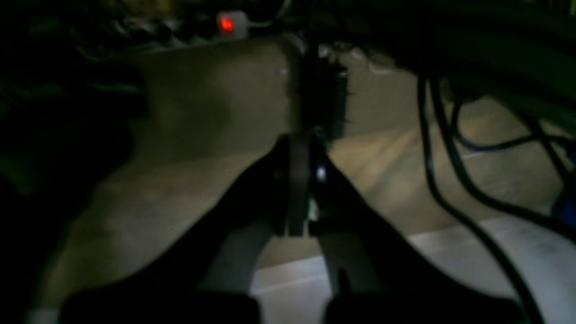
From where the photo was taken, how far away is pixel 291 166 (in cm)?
9.4

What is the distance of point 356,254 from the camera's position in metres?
0.065

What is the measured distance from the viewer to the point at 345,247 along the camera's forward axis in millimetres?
73
